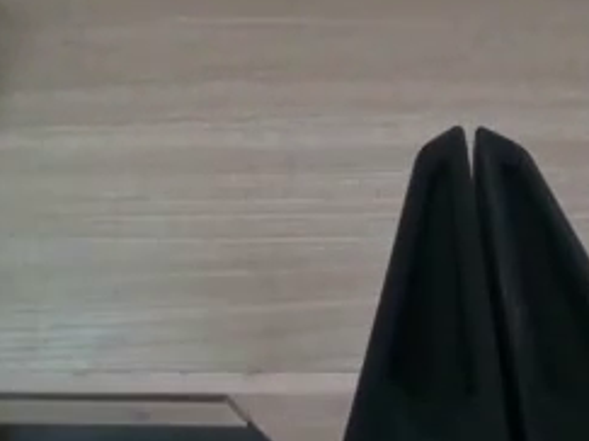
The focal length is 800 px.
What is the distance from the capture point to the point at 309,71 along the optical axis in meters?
0.433

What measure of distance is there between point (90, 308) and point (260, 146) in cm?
11.4

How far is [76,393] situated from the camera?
38.6cm

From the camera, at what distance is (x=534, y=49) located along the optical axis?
0.414 m

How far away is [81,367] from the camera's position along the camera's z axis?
0.373 metres

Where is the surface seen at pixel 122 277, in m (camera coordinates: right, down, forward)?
(-0.080, 0.027, 0.391)

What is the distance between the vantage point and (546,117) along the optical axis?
1.287 feet

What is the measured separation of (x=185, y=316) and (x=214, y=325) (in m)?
0.015

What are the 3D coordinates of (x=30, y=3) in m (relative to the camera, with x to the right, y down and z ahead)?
(-0.156, -0.131, 0.497)

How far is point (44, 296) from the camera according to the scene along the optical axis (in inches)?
15.52

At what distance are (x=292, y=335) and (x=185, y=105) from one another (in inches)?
5.81

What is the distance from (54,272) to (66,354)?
0.144 ft

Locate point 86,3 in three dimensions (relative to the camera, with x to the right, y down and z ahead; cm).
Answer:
(-12.2, -12.9, 48.9)

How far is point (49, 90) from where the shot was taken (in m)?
0.458

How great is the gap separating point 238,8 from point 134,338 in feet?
0.664

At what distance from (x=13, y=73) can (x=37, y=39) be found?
2.6cm

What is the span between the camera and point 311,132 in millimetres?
414

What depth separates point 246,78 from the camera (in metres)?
0.439
